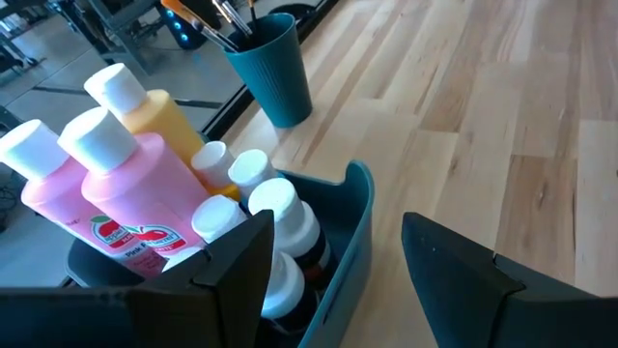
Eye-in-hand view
Figure out the three-component gripper-frame offset to the white-capped bottle at (301, 242).
[1] left: 0.016 meters; up: 0.041 meters; forward: 0.059 meters
[2] left: 0.016 meters; down: 0.041 meters; forward: 0.059 meters
[2]
The teal cup — how much sideways and how much up or down to line up?
[1] right: 0.053 meters; up: 0.051 meters
[2] right: 0.053 meters; down: 0.051 meters
[3] left: 0.053 meters; down: 0.051 meters
[4] left: 0.053 meters; up: 0.051 meters
[4]
With respect to the gripper, is the pink bottle at (142, 187) located on the left or on the right?
[1] right
[2] left
[2]
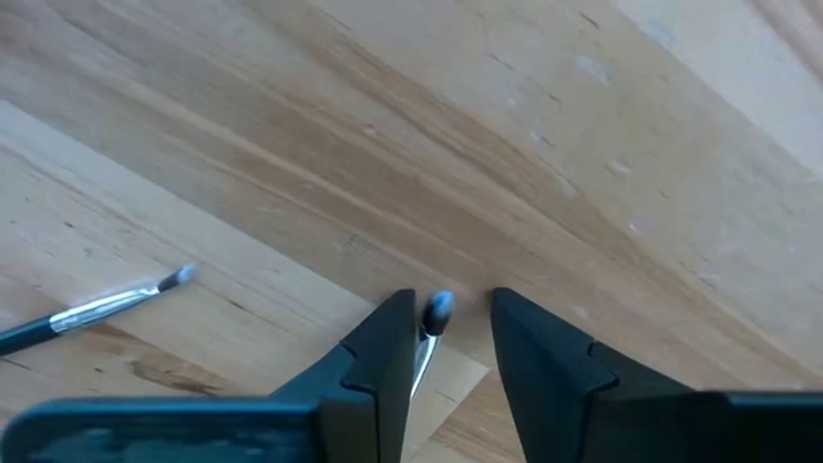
Figure out the three-component gripper-frame offset to the paintbrush at (49, 327).
[1] left: 0.108 meters; down: 0.006 meters; back: 0.003 meters
[2] right: 0.108 meters; down: 0.006 meters; back: 0.003 meters
[1]
